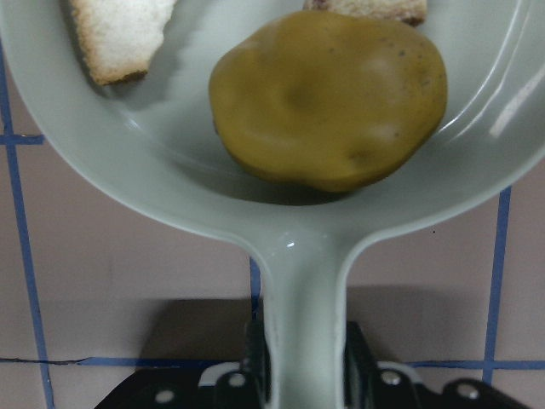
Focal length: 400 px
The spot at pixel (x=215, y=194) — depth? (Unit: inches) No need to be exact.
approximately 7 in
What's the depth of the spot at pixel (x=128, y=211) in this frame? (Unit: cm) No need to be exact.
approximately 40 cm
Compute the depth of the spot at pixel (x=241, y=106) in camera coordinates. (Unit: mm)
approximately 143 mm
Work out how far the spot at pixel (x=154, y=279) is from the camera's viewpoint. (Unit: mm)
approximately 410 mm
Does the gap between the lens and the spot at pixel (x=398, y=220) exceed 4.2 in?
yes
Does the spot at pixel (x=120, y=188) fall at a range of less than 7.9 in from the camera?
yes
